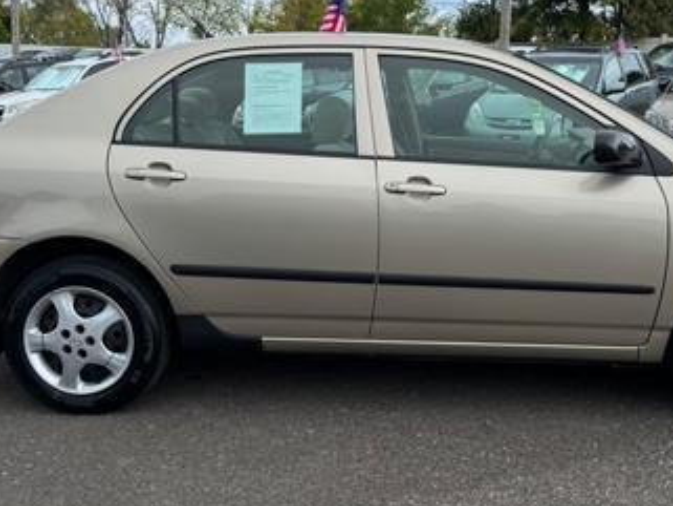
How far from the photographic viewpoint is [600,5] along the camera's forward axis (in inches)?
1011

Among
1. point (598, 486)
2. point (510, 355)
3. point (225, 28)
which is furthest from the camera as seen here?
point (225, 28)

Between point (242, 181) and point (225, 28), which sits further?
point (225, 28)

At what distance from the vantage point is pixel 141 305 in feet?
14.3

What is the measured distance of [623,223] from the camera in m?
3.99

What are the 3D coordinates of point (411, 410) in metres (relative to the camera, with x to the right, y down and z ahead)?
(0.33, 0.68, 4.44)

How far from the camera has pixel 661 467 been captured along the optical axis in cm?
373

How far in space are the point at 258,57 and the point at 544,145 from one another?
1.25 metres

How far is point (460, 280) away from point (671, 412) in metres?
1.10

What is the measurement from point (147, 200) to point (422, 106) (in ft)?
3.89

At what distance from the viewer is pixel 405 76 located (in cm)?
426

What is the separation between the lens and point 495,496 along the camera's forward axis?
3556 mm

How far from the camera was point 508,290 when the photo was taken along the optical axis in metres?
4.10

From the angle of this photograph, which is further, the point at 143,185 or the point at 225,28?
the point at 225,28

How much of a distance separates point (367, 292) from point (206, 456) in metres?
0.90

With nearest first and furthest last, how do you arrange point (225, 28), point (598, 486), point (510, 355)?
point (598, 486)
point (510, 355)
point (225, 28)

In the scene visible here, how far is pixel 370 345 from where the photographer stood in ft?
14.2

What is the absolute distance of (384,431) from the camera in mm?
4211

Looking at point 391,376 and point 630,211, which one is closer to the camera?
point 630,211

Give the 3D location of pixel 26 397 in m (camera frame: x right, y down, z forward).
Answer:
(-1.38, 0.65, 4.78)

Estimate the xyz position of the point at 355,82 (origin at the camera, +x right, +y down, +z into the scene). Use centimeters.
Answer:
(8, -70, 425)

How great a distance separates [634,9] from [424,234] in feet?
77.0

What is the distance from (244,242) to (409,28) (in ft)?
95.9
